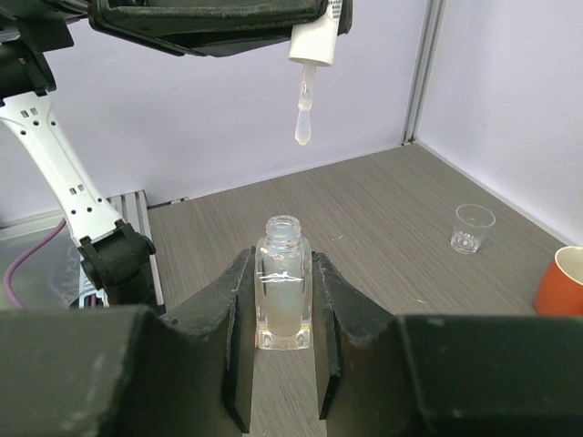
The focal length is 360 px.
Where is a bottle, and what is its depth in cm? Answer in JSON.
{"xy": [284, 252], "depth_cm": 12.7}
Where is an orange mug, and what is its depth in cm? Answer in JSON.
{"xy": [559, 296], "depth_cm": 48.5}
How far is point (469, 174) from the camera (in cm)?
85.4
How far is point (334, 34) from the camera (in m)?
0.120
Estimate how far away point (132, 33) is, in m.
0.134
